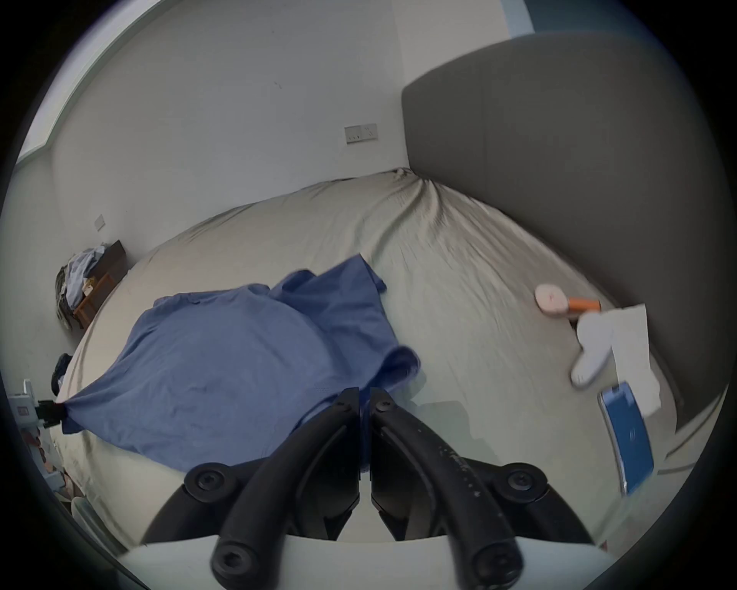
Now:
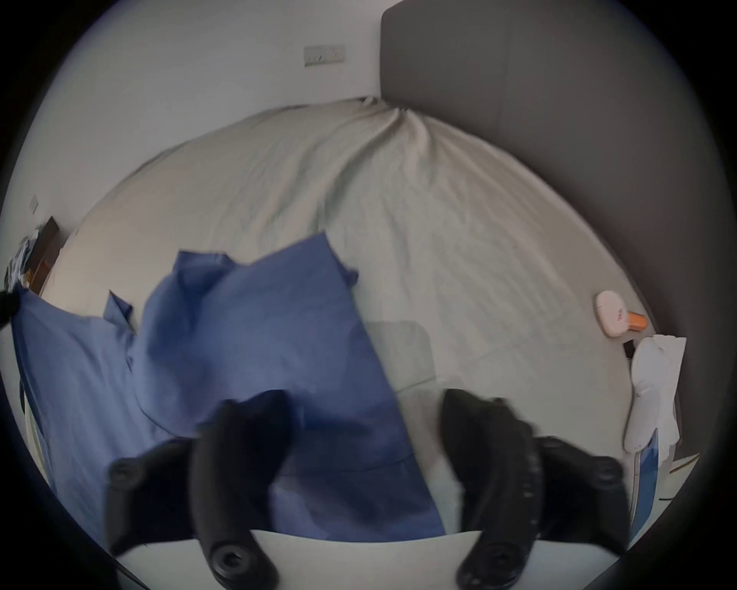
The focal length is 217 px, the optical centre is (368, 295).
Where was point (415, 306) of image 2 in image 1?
[415, 297]
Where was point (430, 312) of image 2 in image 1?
[421, 299]
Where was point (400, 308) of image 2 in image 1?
[409, 298]
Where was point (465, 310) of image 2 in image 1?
[438, 299]
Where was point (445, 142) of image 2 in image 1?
[450, 210]
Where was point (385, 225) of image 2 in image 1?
[405, 267]
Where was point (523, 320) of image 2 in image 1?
[470, 303]
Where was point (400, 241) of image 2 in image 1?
[412, 273]
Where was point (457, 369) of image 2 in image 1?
[431, 319]
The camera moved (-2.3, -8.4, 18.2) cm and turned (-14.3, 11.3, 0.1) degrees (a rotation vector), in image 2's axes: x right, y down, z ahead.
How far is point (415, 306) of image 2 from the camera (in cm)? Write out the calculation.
In image 1: (415, 297)
Lens distortion: small
Without the rotation = (415, 297) rotated by (14.3, -11.3, -0.1) degrees = (372, 242)
Disparity in y = 242 - 306 = -64 px
Pixels from centre = 242 - 295 = -53 px
Depth = (focal length · move down - pixels from centre · move ahead) / disparity = (217 · (-8.4) - (-53) · 18.2) / (-64) = (-1822.8 - (-964.6)) / (-64) = -858.2 / (-64) = 13.4 cm
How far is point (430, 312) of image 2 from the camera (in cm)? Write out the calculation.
In image 1: (421, 299)
Lens distortion: small
Without the rotation = (421, 299) rotated by (14.3, -11.3, -0.1) degrees = (378, 244)
Disparity in y = 244 - 312 = -68 px
Pixels from centre = 244 - 295 = -51 px
Depth = (focal length · move down - pixels from centre · move ahead) / disparity = (217 · (-8.4) - (-51) · 18.2) / (-68) = (-1822.8 - (-928.2)) / (-68) = -894.6 / (-68) = 13.2 cm
